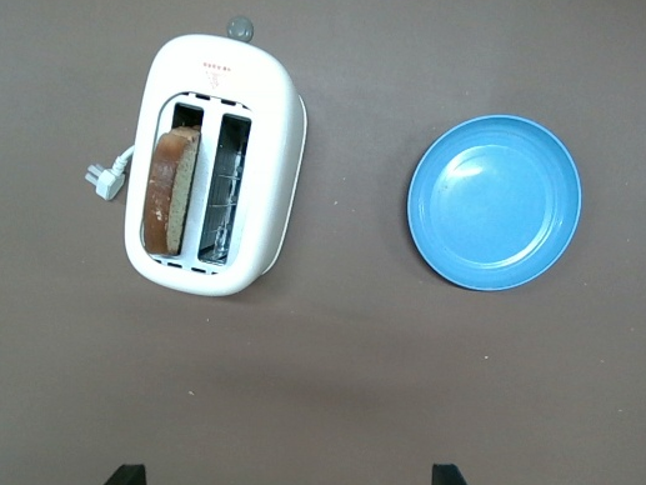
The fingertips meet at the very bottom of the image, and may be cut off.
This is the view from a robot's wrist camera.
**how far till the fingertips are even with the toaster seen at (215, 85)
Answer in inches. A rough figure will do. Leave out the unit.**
10

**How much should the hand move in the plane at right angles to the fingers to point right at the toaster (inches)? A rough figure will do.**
left by 3 / up by 8

